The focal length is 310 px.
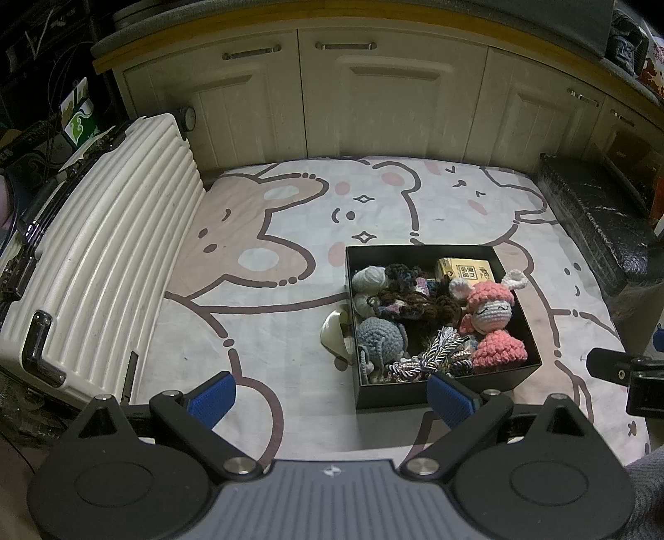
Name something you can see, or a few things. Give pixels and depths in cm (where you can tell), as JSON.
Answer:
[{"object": "black open box", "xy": [391, 394], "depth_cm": 28.4}, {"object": "pink crocheted doll", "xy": [492, 316], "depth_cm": 29.4}, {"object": "cream ribbed suitcase", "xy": [87, 266], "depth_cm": 25.9}, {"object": "small yellow carton", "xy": [465, 270]}, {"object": "grey crocheted ball", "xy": [380, 339], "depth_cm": 29.8}]

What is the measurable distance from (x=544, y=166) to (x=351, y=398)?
64.2 cm

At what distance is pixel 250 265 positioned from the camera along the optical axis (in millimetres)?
410

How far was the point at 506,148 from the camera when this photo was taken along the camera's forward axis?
552mm

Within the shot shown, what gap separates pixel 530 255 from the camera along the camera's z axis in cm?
44.6

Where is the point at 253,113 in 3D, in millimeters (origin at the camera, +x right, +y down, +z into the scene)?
(-148, -355, 486)

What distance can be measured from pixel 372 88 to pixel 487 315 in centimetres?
43.4

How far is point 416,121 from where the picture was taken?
0.515 meters

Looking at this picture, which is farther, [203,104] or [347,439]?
[203,104]

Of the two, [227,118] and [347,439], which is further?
[227,118]

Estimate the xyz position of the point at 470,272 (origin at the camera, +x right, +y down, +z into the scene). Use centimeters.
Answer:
(16.3, -4.1, 35.1)

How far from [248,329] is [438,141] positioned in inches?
20.29

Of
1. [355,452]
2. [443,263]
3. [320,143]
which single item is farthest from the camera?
[320,143]

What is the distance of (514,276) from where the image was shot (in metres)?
0.314

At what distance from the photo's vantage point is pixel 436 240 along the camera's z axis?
449mm

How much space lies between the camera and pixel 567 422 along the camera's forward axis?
7.1 cm

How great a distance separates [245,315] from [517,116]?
0.643 meters

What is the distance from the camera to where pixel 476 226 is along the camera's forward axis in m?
0.476
